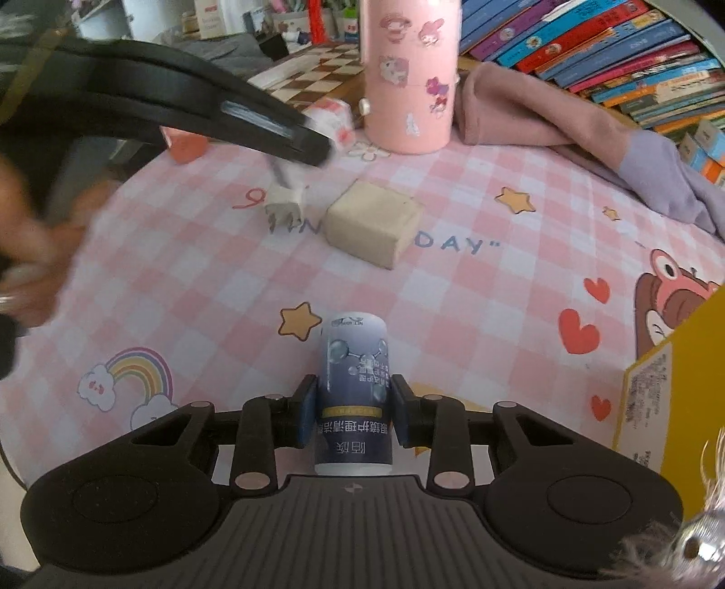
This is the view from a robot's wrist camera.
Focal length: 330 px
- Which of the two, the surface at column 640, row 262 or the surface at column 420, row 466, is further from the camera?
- The surface at column 640, row 262
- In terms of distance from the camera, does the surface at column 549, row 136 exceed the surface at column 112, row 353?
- Yes
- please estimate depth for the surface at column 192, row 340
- ~19.0 cm
